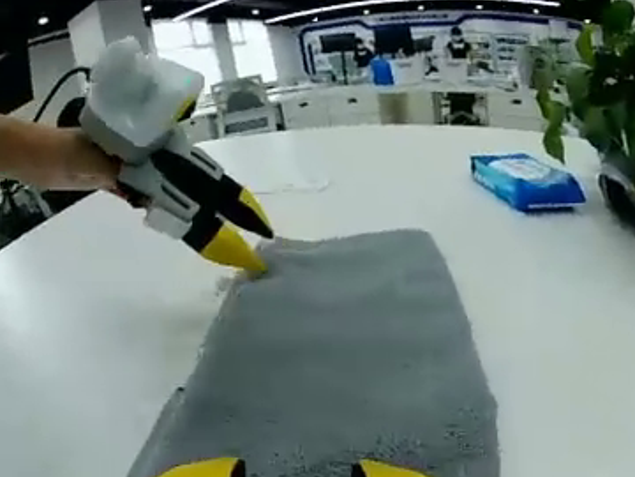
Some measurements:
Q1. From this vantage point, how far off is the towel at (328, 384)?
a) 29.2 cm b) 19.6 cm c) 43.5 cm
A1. b) 19.6 cm

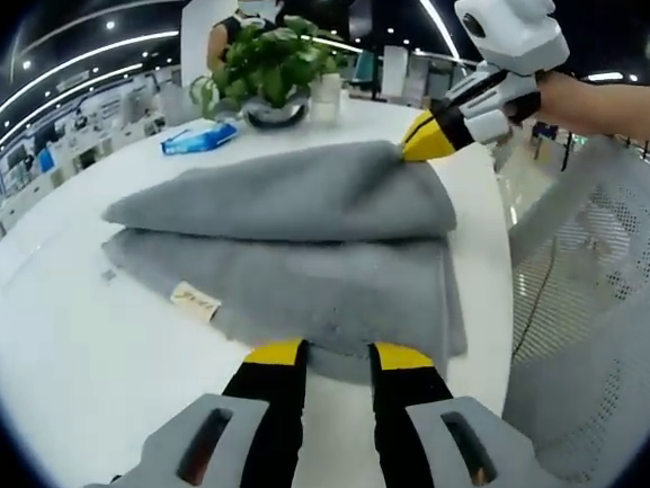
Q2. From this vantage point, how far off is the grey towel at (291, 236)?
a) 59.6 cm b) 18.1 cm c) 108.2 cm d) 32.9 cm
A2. b) 18.1 cm

